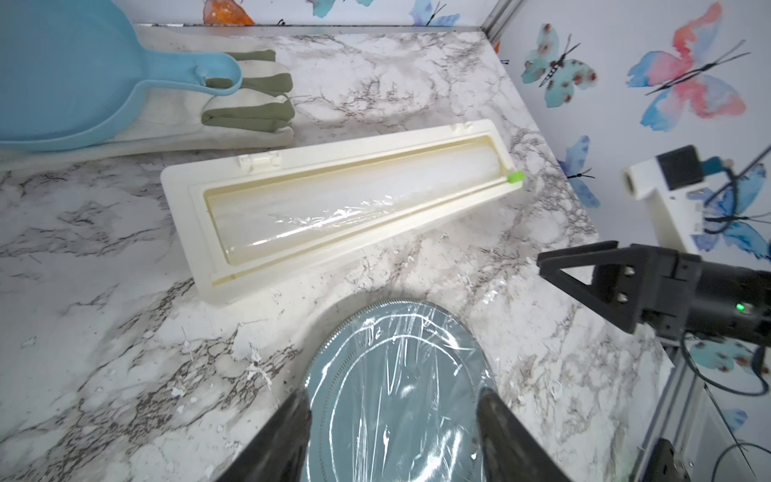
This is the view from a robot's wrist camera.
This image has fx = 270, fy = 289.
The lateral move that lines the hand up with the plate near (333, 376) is 0.051 metres left.
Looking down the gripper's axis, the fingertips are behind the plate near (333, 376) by 0.109 metres.
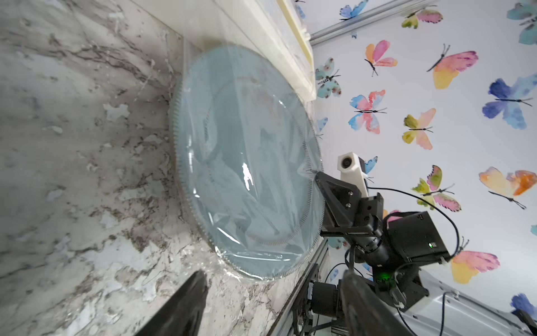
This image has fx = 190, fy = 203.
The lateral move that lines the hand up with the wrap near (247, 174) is 0.021 metres left.
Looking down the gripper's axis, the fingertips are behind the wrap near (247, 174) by 0.082 metres.
